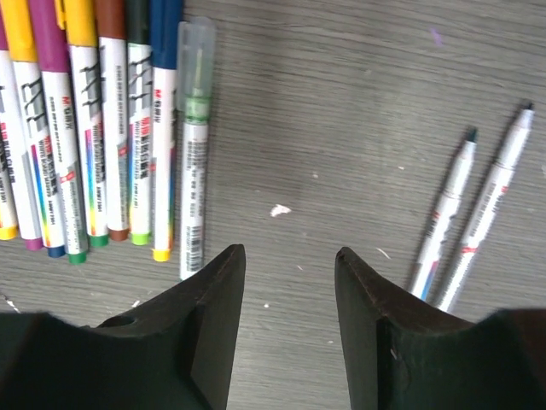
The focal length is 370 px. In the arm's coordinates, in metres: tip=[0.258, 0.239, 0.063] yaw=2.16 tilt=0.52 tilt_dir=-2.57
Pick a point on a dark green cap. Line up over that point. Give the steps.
Dark green cap: at (135, 34)
Where the gripper would land: (288, 209)
Offset right in the picture ≈ -0.065 m
Offset up in the picture ≈ 0.085 m
Picture right, in the arm's axes = (cos(yaw), sin(yaw)) = (cos(2.16), sin(2.16)) = (-0.556, 0.831)
Picture up, in the arm's axes = (-sin(yaw), cos(yaw)) = (-0.831, -0.556)
Move = offset right × picture right + offset up × picture up = -0.065 × (-0.556, 0.831) + 0.085 × (-0.831, -0.556) = (-0.034, -0.101) m
New position = tip + move = (0.258, 0.239) + (-0.034, -0.101) = (0.224, 0.138) m
Distance to move = √((-0.034)² + (-0.101)²) = 0.107 m
Lined up before moving (within 0.02 m)? 0.107 ≥ 0.02, so no
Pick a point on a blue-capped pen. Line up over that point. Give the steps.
Blue-capped pen: at (165, 40)
Where the gripper would land: (288, 209)
Offset right in the picture ≈ -0.052 m
Offset up in the picture ≈ 0.083 m
Picture right, in the arm's axes = (cos(yaw), sin(yaw)) = (cos(2.16), sin(2.16)) = (-0.556, 0.831)
Picture up, in the arm's axes = (-sin(yaw), cos(yaw)) = (-0.831, -0.556)
Move = offset right × picture right + offset up × picture up = -0.052 × (-0.556, 0.831) + 0.083 × (-0.831, -0.556) = (-0.040, -0.089) m
New position = tip + move = (0.258, 0.239) + (-0.040, -0.089) = (0.218, 0.150) m
Distance to move = √((-0.040)² + (-0.089)²) = 0.098 m
Lined up before moving (within 0.02 m)? 0.098 ≥ 0.02, so no
